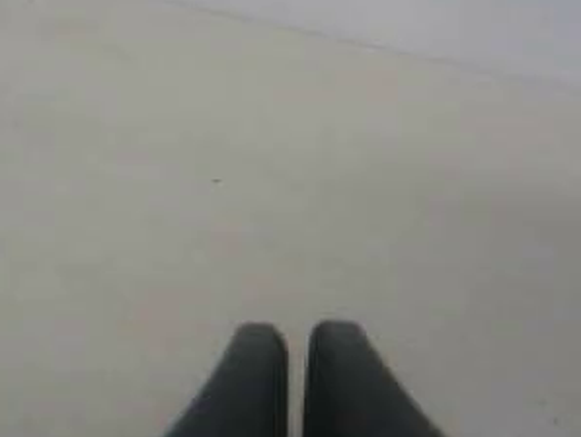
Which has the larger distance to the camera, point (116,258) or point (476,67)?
Point (476,67).
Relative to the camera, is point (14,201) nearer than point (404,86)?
Yes.
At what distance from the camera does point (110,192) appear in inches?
About 18.8 in.
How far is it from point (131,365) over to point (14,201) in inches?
About 4.7 in.
